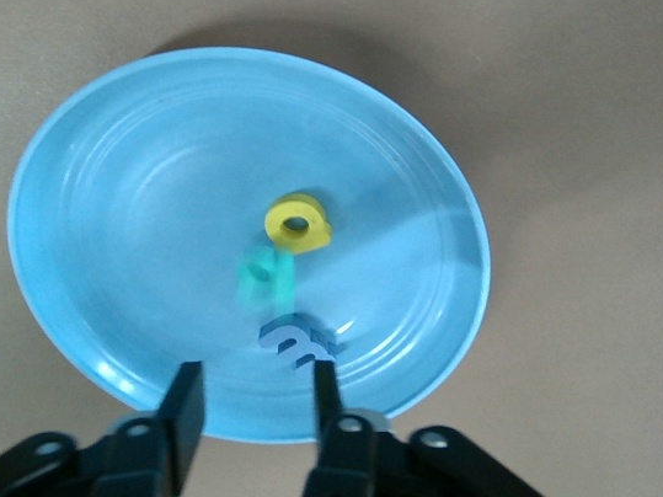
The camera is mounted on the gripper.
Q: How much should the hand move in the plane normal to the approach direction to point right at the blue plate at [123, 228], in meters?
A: Move the gripper 0.062 meters left and 0.049 meters up.
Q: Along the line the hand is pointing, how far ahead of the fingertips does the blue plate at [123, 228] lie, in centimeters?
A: Approximately 4.9 centimeters.
